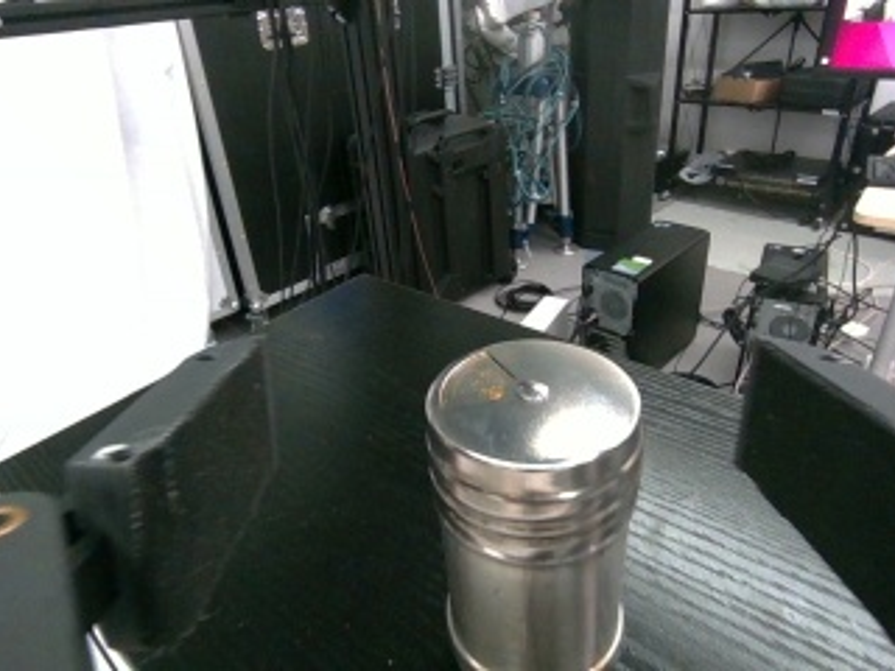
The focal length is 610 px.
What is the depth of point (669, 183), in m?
2.968
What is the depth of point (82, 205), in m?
1.480
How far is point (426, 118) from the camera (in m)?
2.007
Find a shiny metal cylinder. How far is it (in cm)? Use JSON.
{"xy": [530, 510], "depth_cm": 10.2}
